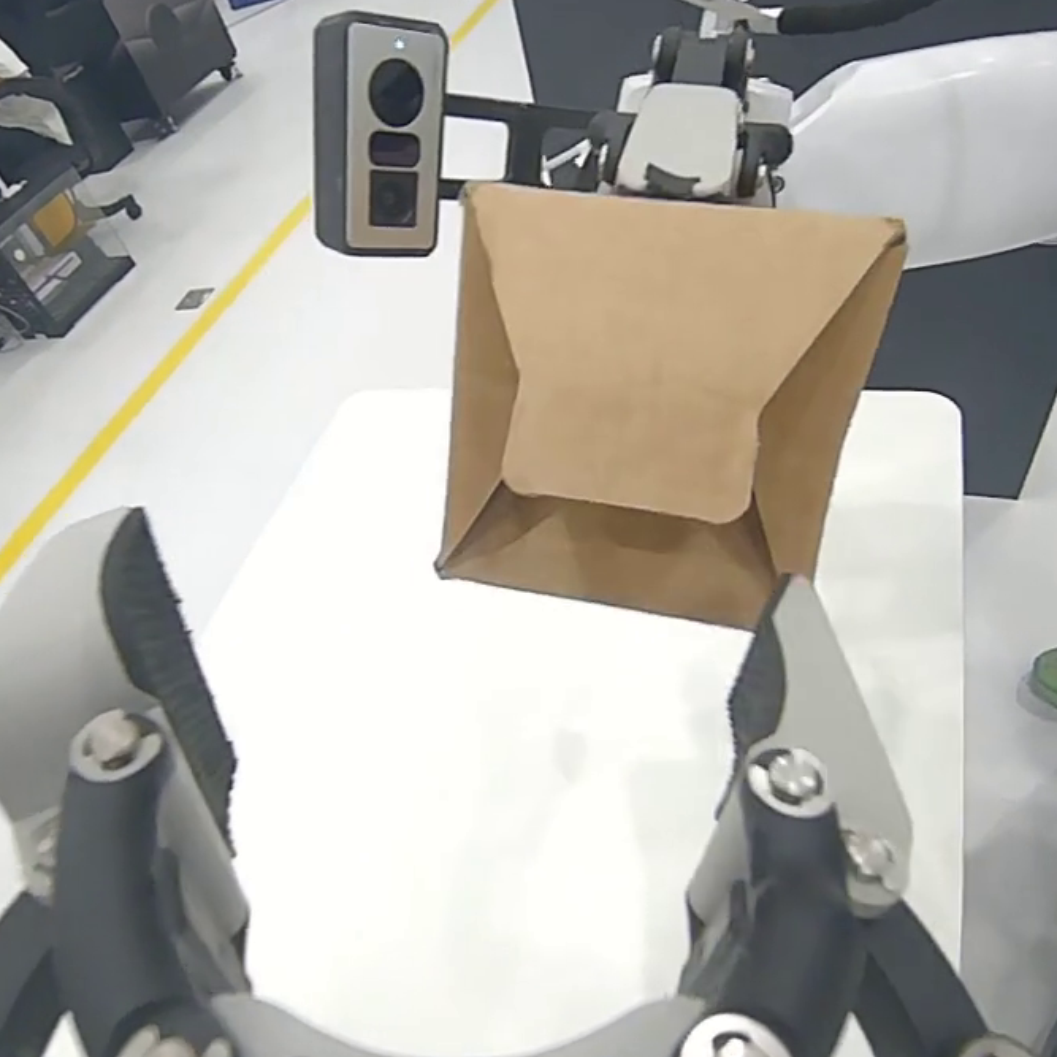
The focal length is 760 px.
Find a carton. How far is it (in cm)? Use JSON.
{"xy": [661, 371], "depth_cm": 13.7}
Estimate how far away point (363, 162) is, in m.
0.231
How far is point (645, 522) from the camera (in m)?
0.166
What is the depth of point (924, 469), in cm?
57.2
